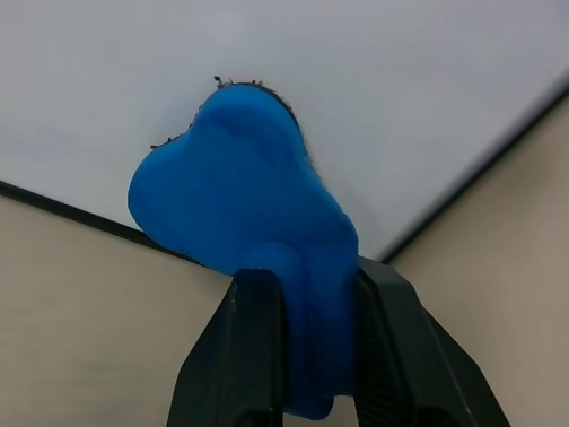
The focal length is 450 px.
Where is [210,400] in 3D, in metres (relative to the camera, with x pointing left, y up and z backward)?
(0.010, -0.026, -0.060)

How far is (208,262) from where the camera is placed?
95 mm

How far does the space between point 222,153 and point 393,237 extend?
5.8 centimetres

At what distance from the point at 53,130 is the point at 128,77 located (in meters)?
0.03

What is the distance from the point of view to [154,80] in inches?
3.76

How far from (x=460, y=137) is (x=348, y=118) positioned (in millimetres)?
27

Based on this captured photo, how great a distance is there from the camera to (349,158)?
0.354 feet

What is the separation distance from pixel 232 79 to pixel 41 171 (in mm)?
57

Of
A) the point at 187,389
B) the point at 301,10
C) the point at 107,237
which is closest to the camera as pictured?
the point at 187,389

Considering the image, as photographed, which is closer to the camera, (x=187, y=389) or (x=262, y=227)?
(x=187, y=389)

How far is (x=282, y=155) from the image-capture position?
0.282ft

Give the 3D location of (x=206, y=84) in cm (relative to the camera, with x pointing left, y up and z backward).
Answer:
(1.7, 2.8, -9.6)

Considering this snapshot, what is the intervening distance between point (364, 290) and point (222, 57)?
55mm

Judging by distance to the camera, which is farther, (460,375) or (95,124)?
(95,124)

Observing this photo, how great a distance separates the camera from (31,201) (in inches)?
4.60

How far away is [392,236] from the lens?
4.84 inches

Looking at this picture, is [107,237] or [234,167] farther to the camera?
[107,237]

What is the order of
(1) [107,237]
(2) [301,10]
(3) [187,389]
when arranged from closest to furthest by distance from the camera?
(3) [187,389] → (2) [301,10] → (1) [107,237]

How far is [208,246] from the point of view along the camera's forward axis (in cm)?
9.3

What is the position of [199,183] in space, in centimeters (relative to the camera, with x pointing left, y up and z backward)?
(1.7, 0.6, -9.0)

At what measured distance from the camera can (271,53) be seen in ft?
0.30

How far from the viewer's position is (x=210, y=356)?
6.6 cm

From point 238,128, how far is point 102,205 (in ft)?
0.18
